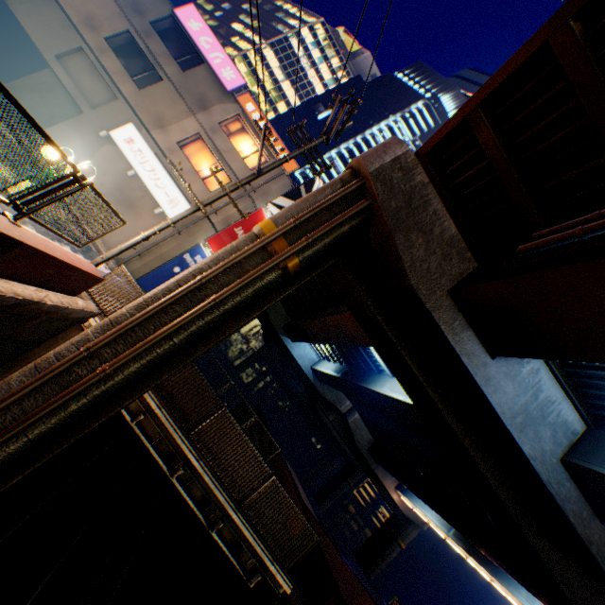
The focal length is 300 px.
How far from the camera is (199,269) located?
23.2 ft

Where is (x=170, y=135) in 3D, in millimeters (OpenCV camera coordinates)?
(-8140, -10299, 18672)

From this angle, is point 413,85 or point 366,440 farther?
point 413,85

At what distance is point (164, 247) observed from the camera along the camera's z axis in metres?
17.9

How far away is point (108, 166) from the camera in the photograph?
17.6 meters

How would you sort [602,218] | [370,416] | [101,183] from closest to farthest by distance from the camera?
[602,218] → [101,183] → [370,416]

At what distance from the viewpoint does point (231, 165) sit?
63.5 ft

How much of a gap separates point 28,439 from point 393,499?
123ft

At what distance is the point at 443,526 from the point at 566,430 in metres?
25.0

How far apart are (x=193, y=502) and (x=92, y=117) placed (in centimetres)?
2098

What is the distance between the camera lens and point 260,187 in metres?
19.4

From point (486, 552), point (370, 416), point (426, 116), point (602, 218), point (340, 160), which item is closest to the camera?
point (602, 218)

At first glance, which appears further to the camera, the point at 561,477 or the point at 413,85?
the point at 413,85

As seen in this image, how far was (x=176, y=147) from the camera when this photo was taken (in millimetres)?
18672

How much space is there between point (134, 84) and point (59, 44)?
4469 mm

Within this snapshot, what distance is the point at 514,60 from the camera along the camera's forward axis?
17.4 feet

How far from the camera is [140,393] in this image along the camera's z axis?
7.21 metres

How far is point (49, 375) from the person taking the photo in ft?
19.2

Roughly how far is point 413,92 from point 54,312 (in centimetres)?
7080

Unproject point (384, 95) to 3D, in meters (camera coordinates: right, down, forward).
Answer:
(15.24, -38.49, 56.38)

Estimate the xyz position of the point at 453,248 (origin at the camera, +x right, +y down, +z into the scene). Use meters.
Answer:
(3.99, -1.44, 8.01)

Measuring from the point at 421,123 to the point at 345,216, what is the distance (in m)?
63.1

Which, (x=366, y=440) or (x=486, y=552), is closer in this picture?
(x=486, y=552)
